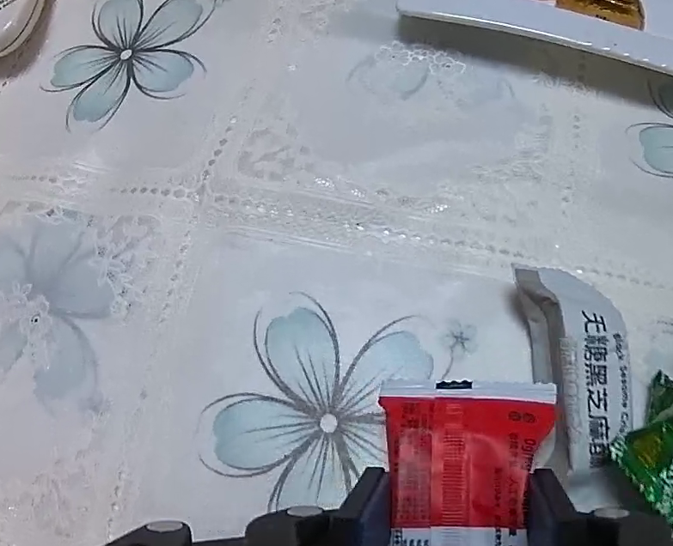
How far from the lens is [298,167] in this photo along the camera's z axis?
22.9cm

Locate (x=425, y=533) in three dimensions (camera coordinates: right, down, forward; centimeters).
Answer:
(2.0, 6.2, 14.2)

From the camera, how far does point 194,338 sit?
209 millimetres

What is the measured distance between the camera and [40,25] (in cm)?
27.6

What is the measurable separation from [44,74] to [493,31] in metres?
0.199

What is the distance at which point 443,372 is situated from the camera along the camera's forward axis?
19.7 cm

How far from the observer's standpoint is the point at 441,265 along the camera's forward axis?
0.690 ft

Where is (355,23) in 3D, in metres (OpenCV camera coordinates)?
(0.004, -0.104, 0.253)

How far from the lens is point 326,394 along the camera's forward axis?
19.8cm

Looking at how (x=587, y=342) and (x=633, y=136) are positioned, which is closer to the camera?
(x=587, y=342)

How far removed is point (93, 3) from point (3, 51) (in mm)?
49

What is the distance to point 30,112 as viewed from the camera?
0.256 meters

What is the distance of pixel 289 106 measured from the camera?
0.240 metres

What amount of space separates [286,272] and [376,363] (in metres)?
0.043

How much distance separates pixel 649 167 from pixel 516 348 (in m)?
0.089

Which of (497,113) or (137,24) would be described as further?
(137,24)

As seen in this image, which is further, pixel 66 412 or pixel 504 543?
pixel 66 412

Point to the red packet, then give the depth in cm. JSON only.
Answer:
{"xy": [459, 497], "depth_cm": 14.6}
